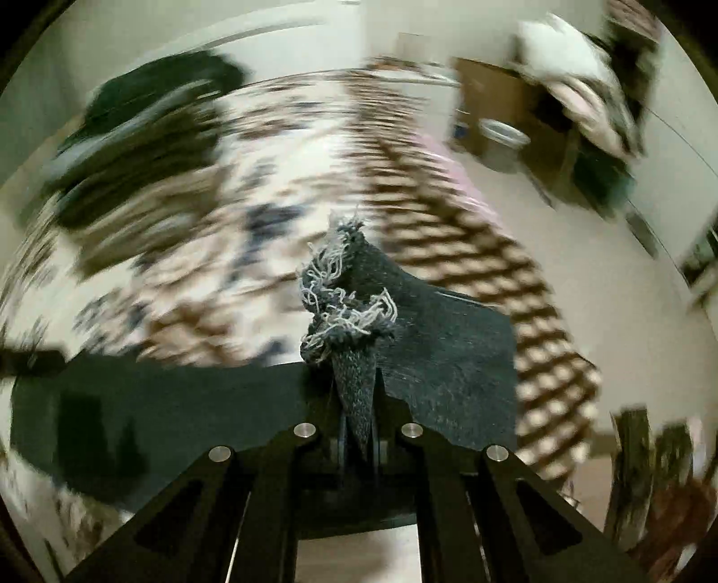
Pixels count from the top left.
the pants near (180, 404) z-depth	166 millimetres
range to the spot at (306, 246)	249 millimetres
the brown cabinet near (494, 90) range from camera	1004 millimetres
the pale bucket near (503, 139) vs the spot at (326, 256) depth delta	973 millimetres
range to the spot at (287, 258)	244 millimetres
